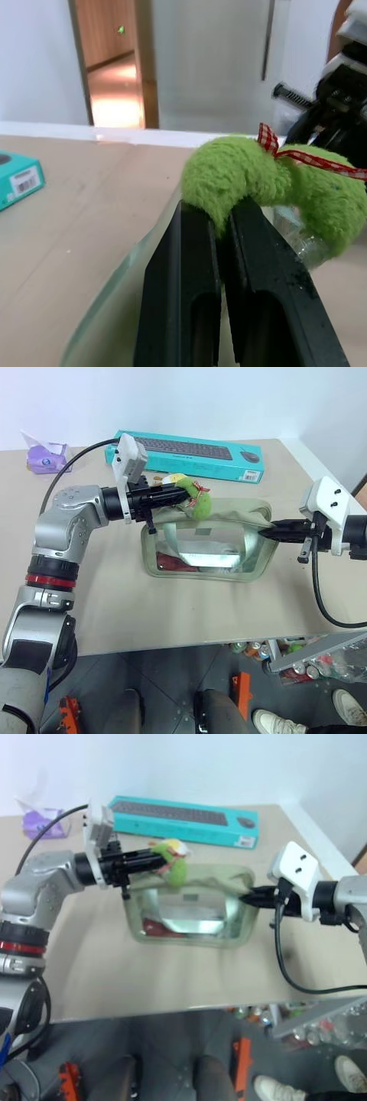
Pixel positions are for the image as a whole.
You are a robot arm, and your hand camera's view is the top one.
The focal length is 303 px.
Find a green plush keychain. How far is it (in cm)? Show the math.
Pixel: (277, 184)
Opposite edges: (183, 167), (357, 235)
Span in pixels = √((357 - 183)² + (235 - 167)²) = 187 px
Actual span ≈ 5.8 cm
Distance = focal length × actual span / span in pixels = 303 × 5.8 / 187 = 9.4 cm
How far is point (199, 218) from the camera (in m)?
0.070
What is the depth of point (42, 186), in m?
0.463
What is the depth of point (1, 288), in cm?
29.6
